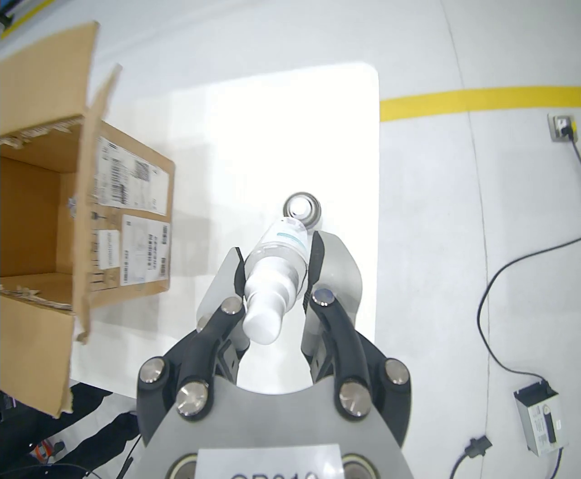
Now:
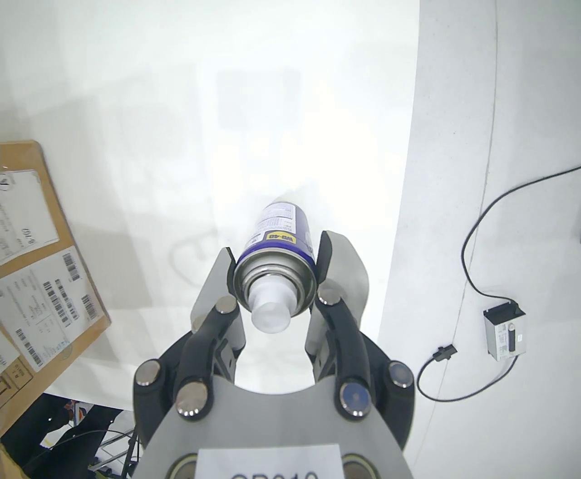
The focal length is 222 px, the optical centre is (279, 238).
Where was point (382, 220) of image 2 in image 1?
[366, 212]
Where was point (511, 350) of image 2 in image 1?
[551, 441]
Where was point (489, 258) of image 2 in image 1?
[508, 329]
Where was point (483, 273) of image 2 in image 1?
[504, 346]
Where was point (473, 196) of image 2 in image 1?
[476, 264]
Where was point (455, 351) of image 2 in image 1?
[489, 444]
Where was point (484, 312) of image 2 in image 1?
[515, 393]
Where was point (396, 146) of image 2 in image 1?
[370, 170]
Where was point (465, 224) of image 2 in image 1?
[474, 291]
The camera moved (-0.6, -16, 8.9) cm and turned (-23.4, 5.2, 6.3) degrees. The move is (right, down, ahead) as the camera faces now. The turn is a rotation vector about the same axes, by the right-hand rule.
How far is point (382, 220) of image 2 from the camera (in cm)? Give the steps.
In image 1: (366, 212)
Lens distortion: small
Corrected for the turn = (366, 212) rotated by (23.4, -5.2, -6.3) degrees = (346, 102)
Disparity in y = 102 − 220 = -118 px
Pixels from centre = 102 − 238 = -136 px
Depth = (focal length × move down − pixels from centre × move ahead) / disparity = (222 × (-16) − (-136) × 8.9) / (-118) = (-3552 − (-1210.4)) / (-118) = -2341.6 / (-118) = 19.8 cm
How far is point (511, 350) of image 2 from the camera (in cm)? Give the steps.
In image 1: (551, 441)
Lens distortion: too large to triangulate
Depth by eye ≈ 82.7 cm
